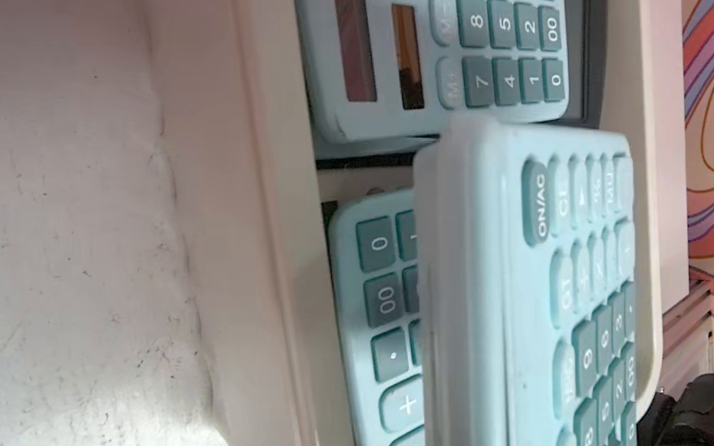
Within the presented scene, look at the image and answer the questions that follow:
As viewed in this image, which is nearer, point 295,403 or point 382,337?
point 295,403

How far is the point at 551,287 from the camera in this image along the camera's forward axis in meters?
0.100

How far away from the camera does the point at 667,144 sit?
576 millimetres

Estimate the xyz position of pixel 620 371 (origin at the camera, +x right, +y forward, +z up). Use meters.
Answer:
(0.078, 0.150, -0.042)

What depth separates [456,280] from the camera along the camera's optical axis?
3.15 inches

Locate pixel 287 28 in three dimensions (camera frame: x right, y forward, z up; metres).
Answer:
(-0.015, 0.144, 0.045)

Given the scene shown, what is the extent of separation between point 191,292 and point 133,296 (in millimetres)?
22

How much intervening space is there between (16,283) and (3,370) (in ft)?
0.099

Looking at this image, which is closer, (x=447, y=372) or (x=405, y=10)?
(x=447, y=372)

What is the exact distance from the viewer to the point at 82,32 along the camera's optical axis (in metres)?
0.257

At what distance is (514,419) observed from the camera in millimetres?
84

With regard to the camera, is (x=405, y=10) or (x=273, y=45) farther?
(x=405, y=10)

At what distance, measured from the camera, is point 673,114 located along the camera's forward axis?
579mm

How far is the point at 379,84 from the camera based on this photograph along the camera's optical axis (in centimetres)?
17.8

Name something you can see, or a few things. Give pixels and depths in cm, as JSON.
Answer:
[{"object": "storage box", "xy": [258, 234], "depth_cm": 15.2}, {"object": "calculator", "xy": [530, 318], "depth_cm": 9.2}]

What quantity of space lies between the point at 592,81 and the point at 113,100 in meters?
0.213

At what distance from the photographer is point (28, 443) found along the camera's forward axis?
0.844 ft

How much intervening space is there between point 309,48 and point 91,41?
138 mm
